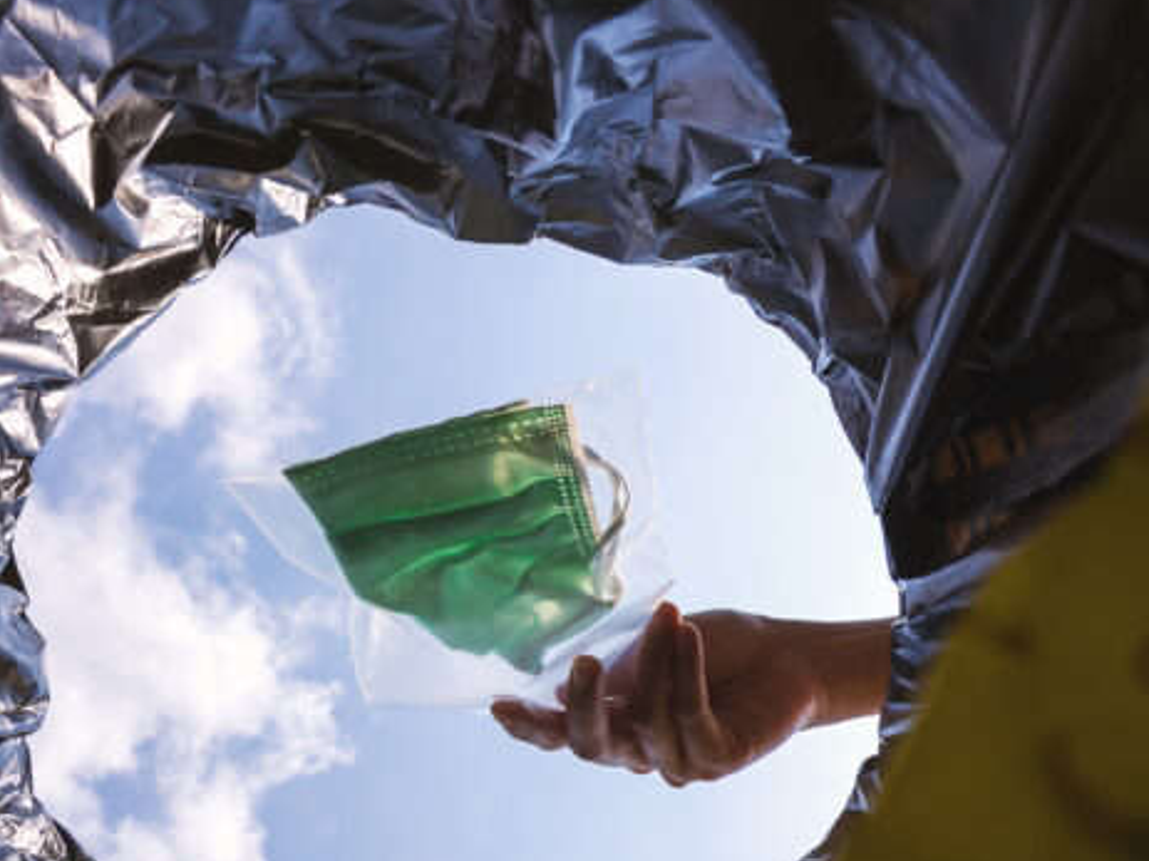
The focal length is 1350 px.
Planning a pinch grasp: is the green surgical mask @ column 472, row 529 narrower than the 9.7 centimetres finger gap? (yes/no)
No

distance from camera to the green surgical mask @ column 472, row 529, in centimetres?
61.6 centimetres

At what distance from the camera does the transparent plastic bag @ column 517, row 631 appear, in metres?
0.649 metres

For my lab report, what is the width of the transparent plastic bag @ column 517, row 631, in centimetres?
17.3 centimetres

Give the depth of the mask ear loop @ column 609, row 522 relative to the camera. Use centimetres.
63.9 centimetres

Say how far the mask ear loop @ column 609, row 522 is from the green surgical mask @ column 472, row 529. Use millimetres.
70 millimetres

